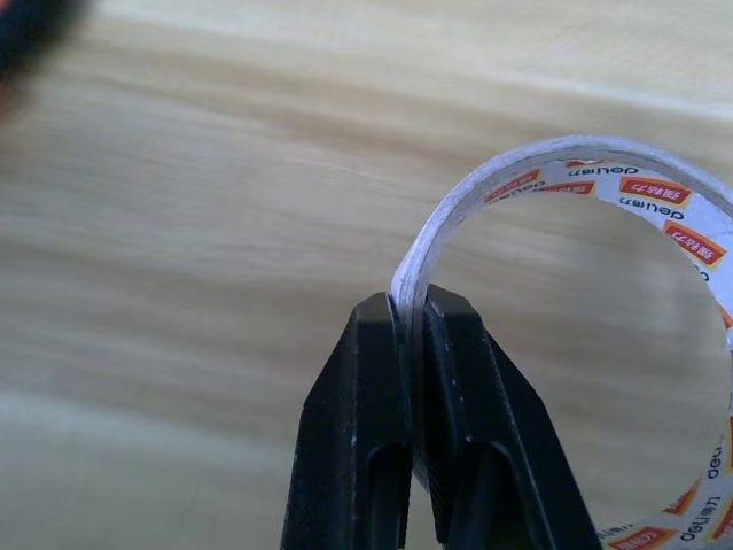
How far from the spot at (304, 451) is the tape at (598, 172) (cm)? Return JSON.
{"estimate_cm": 9.4}
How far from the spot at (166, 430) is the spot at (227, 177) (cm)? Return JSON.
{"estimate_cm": 7.8}
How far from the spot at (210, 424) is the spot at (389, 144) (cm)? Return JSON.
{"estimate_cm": 10.2}
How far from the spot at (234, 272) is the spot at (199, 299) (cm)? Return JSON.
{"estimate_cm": 1.3}
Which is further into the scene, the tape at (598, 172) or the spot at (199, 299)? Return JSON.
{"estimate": "spot at (199, 299)"}
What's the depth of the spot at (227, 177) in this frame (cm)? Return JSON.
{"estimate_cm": 14.5}
